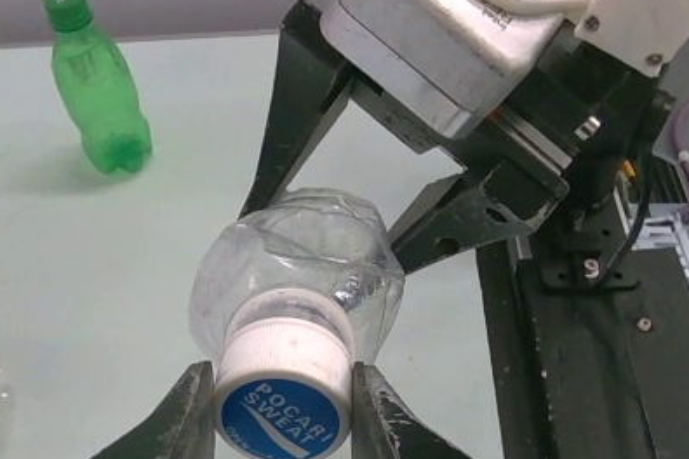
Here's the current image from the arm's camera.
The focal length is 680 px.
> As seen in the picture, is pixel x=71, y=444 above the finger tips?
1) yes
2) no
2
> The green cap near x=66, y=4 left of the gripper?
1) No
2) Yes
2
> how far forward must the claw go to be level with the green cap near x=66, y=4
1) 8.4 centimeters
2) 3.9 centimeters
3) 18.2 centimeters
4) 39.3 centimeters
4
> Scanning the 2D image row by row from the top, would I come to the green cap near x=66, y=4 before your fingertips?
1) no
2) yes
2
